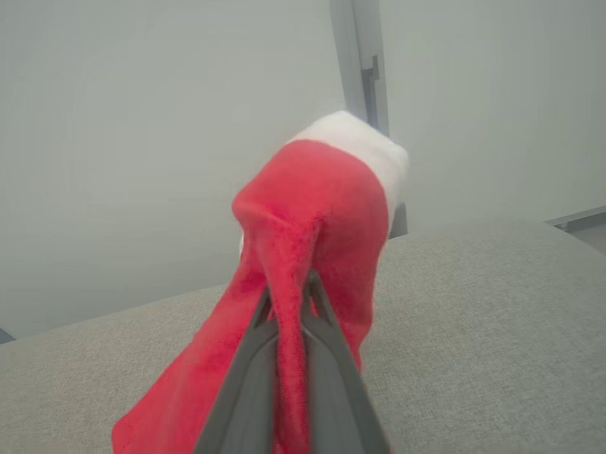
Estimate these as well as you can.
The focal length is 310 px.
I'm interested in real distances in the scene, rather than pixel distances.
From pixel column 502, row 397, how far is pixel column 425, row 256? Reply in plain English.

About 135 mm.

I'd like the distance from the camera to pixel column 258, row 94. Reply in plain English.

Approximately 473 mm.

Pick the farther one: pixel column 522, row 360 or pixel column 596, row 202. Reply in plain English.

Pixel column 596, row 202 lies farther out.

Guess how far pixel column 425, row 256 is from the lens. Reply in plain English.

301 mm, roughly.

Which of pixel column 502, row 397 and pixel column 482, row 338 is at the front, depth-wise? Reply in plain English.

I'd say pixel column 502, row 397.

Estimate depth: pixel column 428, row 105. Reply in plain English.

513 mm or so.

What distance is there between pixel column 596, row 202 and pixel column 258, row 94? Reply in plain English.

Estimated: 756 mm.

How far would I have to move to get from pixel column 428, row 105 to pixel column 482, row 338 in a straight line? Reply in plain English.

I'd say 410 mm.

